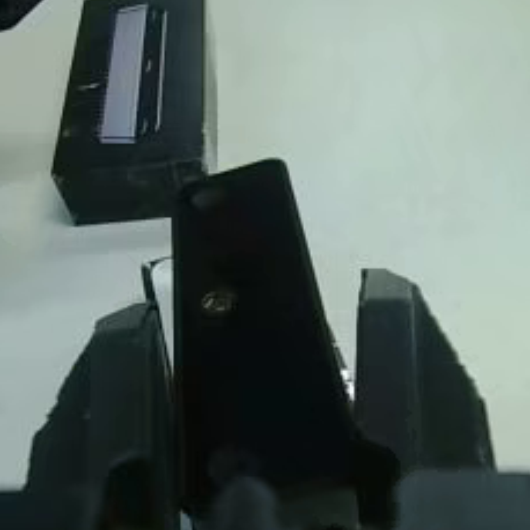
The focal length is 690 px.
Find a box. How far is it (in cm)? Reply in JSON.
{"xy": [137, 135], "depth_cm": 24.6}
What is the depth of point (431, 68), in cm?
29.1
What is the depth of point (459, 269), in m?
0.23
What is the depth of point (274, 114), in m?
0.28
